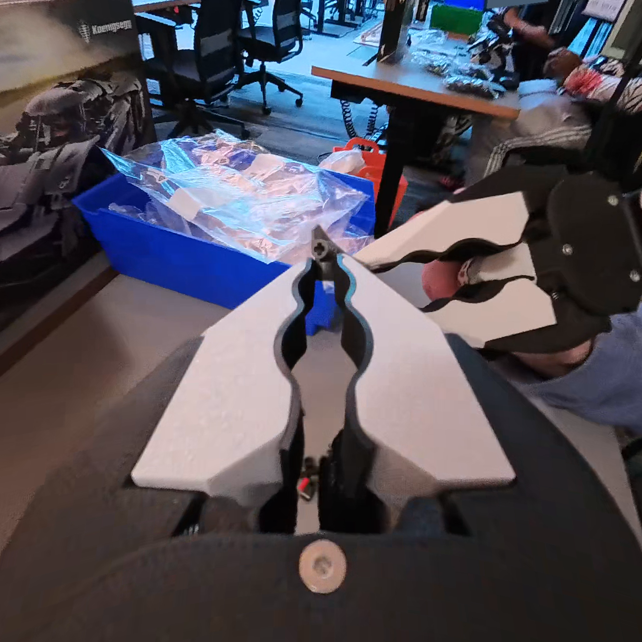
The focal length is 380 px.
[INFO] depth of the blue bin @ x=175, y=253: 405 millimeters
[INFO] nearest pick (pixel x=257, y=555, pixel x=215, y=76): Pixel x=257, y=555
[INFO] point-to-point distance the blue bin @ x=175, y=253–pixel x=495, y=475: 399 millimeters
